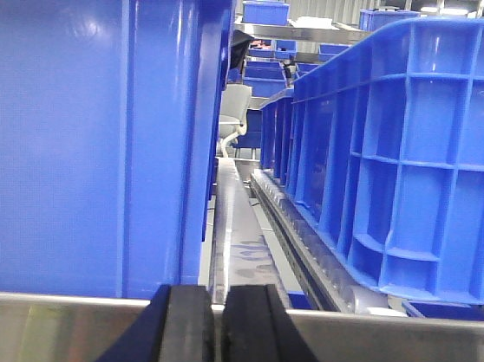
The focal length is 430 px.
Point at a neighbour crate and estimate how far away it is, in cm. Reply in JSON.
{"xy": [412, 147], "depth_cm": 25.1}
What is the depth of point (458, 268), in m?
0.262
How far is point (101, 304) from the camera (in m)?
0.207
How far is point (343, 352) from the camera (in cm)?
20.5
